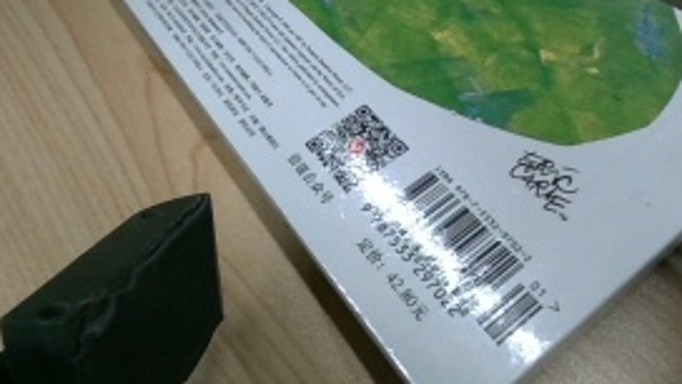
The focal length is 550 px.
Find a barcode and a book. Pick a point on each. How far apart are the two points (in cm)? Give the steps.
Barcode: pixel (490, 264), depth ≈ 8.3 cm
Book: pixel (500, 64), depth ≈ 10.1 cm
Gap in the image plane ≈ 3.5 cm
Depth gap = 10.1 − 8.3 = 1.8 cm
Distance = √(gap in the image plane² + depth gap²) = √(3.5² + 1.8²) = 3.9 cm
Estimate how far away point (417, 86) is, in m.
0.10
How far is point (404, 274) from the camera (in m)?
0.08
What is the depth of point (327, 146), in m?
0.10
